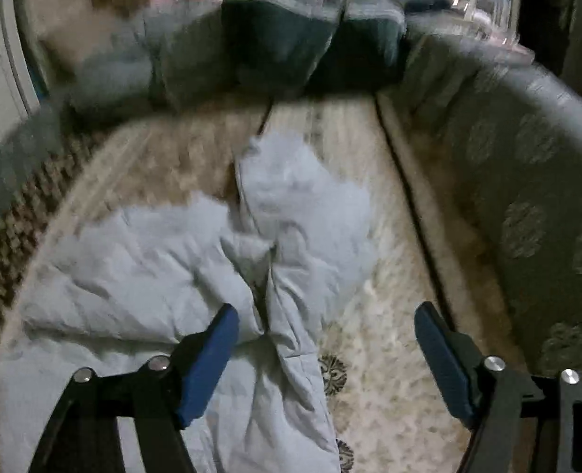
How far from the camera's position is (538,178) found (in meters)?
0.25

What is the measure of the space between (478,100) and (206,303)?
516 mm

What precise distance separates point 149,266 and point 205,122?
57.2cm

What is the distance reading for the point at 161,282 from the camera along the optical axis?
321 mm

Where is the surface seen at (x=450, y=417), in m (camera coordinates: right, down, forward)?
(0.166, 0.201, 0.233)

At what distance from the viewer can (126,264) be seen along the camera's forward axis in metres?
0.34

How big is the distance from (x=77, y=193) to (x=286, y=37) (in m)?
0.73

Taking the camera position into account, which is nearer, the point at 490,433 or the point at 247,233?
the point at 490,433

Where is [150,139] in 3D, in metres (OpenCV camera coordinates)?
(-0.435, -0.287, 0.772)

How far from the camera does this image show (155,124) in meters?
0.84

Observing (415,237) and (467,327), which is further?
(415,237)

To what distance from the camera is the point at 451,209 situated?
1.342ft

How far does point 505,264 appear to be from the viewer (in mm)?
302

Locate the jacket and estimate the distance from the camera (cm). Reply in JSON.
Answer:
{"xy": [146, 275], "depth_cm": 32.5}

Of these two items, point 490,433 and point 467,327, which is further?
point 467,327

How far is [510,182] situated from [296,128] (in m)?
0.50

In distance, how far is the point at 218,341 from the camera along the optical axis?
0.10m

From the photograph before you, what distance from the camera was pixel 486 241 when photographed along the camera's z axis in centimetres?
34.8
